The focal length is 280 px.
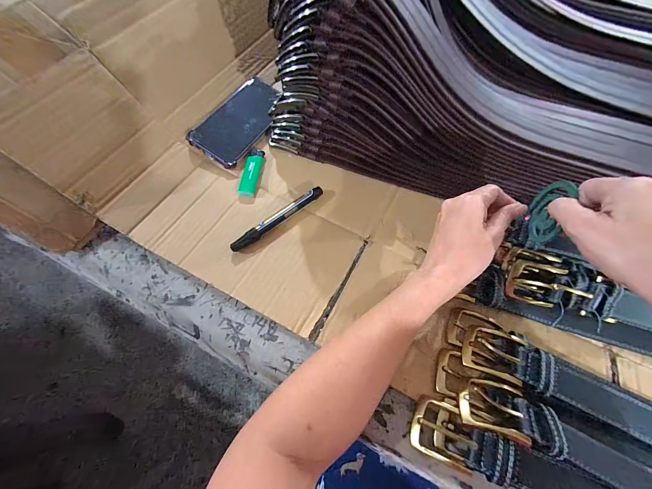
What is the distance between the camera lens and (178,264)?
339 mm

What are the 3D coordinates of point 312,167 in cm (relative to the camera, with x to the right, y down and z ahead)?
(-2.0, -11.6, 42.2)

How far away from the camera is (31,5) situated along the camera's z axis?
1.077 feet

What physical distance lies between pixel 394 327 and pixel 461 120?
26.6cm

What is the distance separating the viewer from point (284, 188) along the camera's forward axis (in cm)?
40.3

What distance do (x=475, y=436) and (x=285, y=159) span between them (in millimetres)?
396

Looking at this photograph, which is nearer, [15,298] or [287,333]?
[287,333]

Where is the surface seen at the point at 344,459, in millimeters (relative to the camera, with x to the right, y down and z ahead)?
(24, 280, 365)

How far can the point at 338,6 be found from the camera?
0.279 m

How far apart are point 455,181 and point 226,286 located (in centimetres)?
32.9

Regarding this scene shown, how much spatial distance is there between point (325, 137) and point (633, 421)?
0.442 metres

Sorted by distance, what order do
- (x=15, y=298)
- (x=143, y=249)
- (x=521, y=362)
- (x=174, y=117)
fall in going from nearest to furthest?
(x=521, y=362) → (x=143, y=249) → (x=174, y=117) → (x=15, y=298)

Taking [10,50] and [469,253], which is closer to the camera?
[469,253]

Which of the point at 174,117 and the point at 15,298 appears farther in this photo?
the point at 15,298

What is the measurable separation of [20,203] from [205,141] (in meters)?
0.215

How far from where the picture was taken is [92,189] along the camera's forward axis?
340 mm

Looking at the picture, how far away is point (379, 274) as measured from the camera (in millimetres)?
344

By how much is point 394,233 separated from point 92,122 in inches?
15.67

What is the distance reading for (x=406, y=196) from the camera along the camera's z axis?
40.1cm

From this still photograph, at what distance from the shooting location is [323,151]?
40.8 cm

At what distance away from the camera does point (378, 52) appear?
12.01 inches

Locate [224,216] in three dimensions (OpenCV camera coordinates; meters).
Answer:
(-0.136, -0.038, 0.376)

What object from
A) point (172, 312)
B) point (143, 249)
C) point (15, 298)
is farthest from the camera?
point (15, 298)
